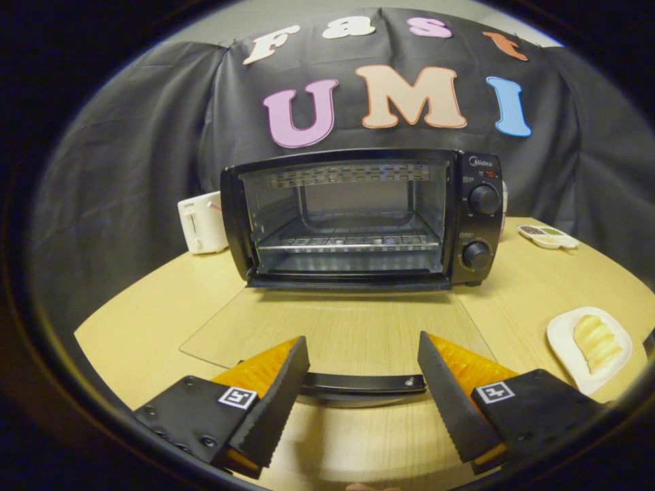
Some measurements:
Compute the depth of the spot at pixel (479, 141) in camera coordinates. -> Approximately 52.2 cm
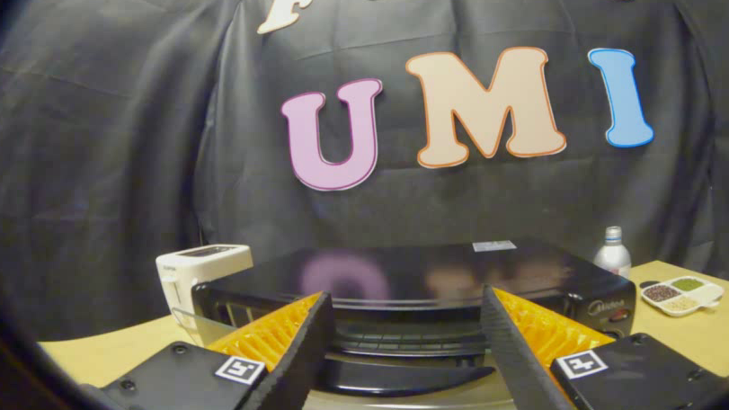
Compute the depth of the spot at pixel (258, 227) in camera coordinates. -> Approximately 79.8 cm
